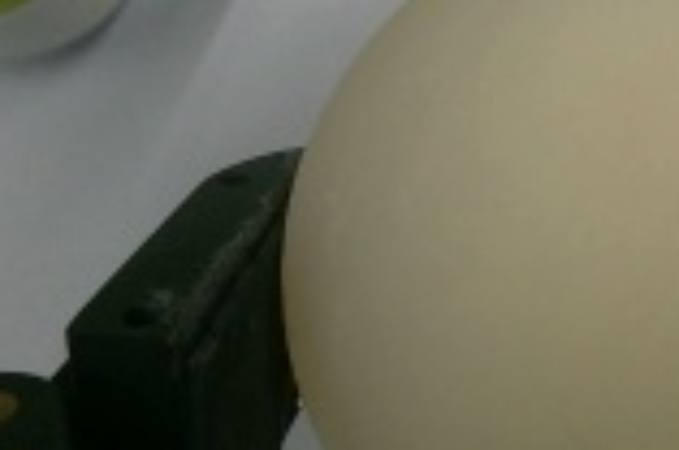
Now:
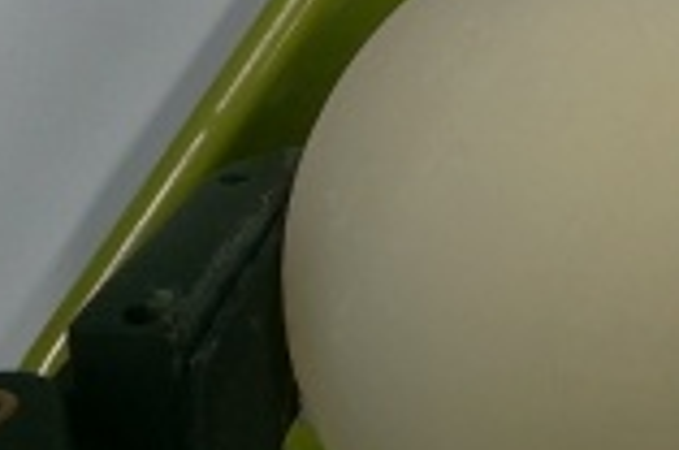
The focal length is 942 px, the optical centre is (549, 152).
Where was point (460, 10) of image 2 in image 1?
moved
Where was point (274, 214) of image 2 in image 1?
on the gripper
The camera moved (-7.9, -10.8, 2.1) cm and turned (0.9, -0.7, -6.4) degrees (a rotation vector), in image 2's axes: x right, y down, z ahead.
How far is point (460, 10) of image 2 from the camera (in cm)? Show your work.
Match in image 1: it moved, so can't triangulate
Depth ~ 7.9 cm
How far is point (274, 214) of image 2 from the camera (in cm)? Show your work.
Match in image 1: it moves with the camera, so can't triangulate
Depth ~ 8.5 cm
